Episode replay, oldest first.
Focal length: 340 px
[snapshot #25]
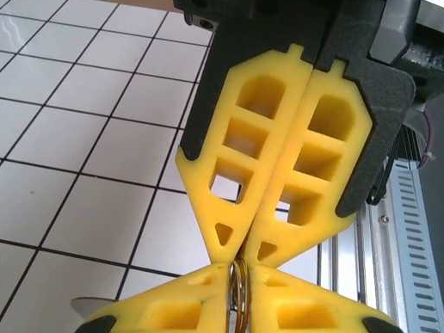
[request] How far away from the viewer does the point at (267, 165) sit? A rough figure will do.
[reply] The camera is 9 cm from the point at (267, 165).
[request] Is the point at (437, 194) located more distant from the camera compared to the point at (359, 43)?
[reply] Yes.
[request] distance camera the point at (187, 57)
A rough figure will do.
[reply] Approximately 57 cm.
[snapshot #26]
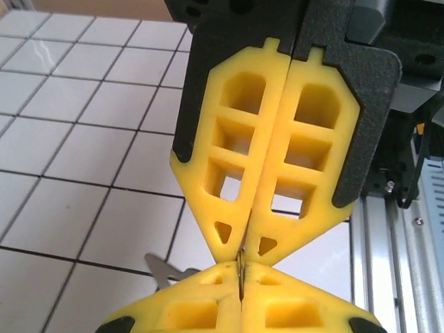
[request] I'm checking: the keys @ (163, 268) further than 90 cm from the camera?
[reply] No.
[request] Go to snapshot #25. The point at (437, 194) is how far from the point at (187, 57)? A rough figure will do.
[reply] About 43 cm apart.
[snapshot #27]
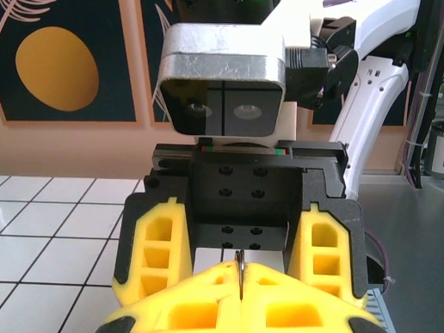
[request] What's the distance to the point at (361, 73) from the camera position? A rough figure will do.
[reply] 43 cm.
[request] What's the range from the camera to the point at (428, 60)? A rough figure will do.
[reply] Approximately 43 cm.
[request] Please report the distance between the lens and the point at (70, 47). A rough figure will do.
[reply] About 70 cm.
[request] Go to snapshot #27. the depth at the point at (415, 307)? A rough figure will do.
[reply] Depth: 46 cm.
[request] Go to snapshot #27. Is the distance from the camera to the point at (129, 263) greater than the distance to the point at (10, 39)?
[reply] No.
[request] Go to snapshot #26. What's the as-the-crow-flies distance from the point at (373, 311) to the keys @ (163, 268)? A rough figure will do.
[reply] It comes to 22 cm.
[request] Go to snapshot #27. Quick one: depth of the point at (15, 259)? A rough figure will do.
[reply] Roughly 56 cm from the viewpoint.
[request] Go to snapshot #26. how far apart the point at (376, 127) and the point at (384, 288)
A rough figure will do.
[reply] Just about 33 cm.
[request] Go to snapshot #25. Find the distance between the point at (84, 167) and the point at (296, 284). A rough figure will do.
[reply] About 40 cm.
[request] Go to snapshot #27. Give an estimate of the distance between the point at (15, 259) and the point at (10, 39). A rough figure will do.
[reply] I'd say 45 cm.
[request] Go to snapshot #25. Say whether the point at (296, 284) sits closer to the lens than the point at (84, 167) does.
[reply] Yes.
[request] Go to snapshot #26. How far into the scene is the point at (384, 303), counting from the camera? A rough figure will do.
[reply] The depth is 34 cm.
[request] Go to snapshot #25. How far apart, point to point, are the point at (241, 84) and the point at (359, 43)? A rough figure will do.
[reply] It's about 3 cm.
